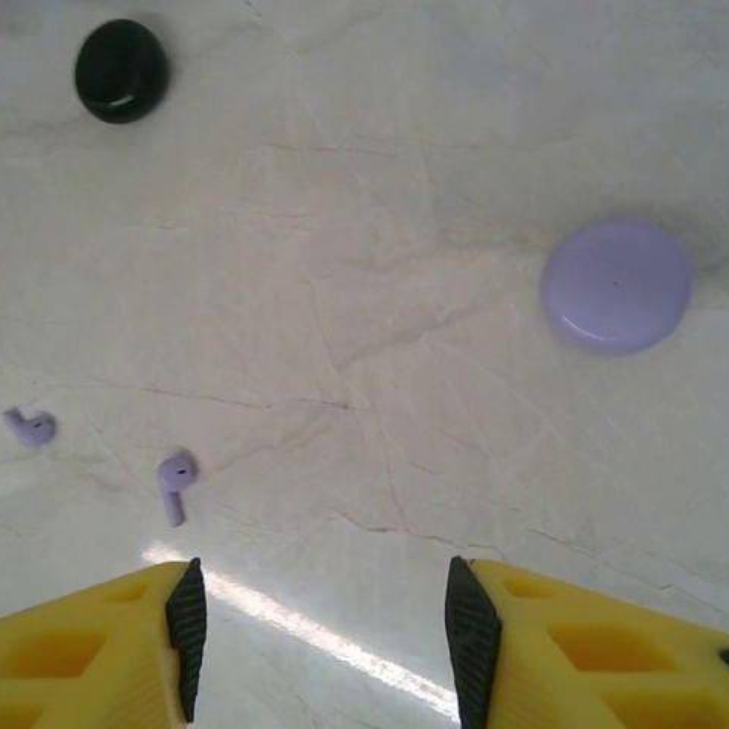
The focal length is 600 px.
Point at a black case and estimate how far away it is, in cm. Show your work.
Pixel: (120, 70)
Edge pixels: (85, 107), (155, 37)
Apparent size = √((155 - 85)² + (107 - 37)²) = 99 px
Real size ≈ 4.8 cm
Distance = focal length · real size / apparent size = 600 · 4.8 / 99 = 29.1 cm
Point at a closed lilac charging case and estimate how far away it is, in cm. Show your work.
Pixel: (615, 284)
Edge pixels: (566, 337), (669, 234)
Apparent size = √((669 - 566)² + (337 - 234)²) = 146 px
Real size ≈ 4.9 cm
Distance = focal length · real size / apparent size = 600 · 4.9 / 146 = 20.1 cm
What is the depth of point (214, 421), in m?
0.280
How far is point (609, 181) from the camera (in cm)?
22.9
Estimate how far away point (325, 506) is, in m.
0.260
